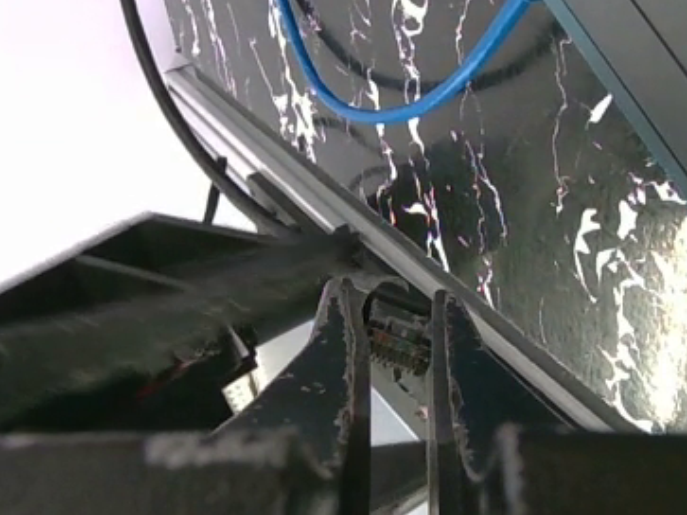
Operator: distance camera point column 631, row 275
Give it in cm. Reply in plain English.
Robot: Its depth is about 23.9 cm.
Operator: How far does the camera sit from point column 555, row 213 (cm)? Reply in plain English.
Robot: Somewhere near 26.3 cm.
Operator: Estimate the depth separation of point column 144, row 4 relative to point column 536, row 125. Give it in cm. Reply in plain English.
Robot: Approximately 42.4 cm.
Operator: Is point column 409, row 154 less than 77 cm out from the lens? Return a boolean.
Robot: True
